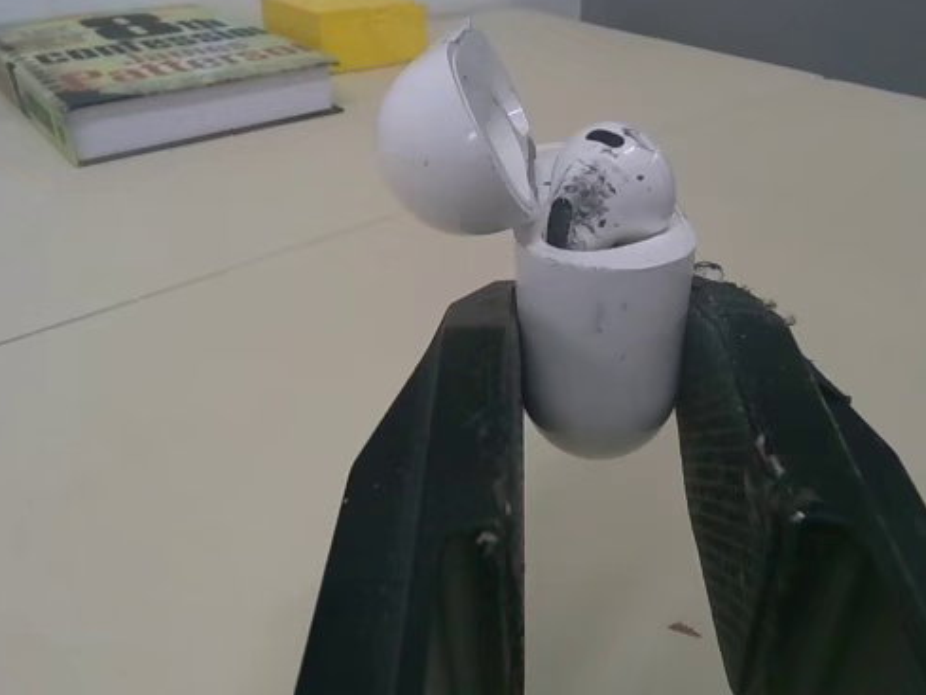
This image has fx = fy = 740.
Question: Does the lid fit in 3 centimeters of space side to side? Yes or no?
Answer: yes

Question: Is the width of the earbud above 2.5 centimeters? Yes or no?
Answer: no

